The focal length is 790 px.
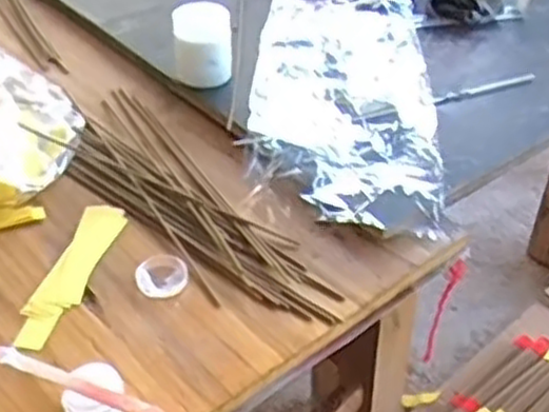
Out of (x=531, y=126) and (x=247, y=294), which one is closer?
(x=247, y=294)

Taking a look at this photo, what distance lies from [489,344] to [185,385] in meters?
0.710

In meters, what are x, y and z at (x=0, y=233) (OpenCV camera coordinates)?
(-0.216, 0.022, 0.635)

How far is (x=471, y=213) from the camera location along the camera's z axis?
4.413 ft

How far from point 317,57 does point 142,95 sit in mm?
180

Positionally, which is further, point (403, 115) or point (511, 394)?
point (511, 394)

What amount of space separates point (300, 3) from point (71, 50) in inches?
10.19

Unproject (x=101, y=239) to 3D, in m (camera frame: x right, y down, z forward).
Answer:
(-0.135, 0.027, 0.627)

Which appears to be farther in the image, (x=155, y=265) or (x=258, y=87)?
(x=258, y=87)

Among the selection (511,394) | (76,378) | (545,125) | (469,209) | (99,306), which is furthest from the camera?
(469,209)

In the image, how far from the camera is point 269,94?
0.735 metres

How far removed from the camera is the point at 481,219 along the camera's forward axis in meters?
1.335

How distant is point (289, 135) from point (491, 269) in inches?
25.53

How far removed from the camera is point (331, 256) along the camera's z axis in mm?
618

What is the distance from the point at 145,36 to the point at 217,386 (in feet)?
1.503

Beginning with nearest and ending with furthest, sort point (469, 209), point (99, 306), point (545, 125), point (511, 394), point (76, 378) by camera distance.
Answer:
point (76, 378) → point (99, 306) → point (545, 125) → point (511, 394) → point (469, 209)

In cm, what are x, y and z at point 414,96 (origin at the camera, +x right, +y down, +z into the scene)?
(13.6, -10.6, 75.5)

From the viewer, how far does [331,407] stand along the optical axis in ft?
2.403

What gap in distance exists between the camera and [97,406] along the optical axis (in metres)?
0.488

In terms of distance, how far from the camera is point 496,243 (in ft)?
4.241

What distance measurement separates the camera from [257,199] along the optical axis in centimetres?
64.4

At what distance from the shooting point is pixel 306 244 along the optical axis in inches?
24.70

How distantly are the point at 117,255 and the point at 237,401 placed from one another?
167 mm
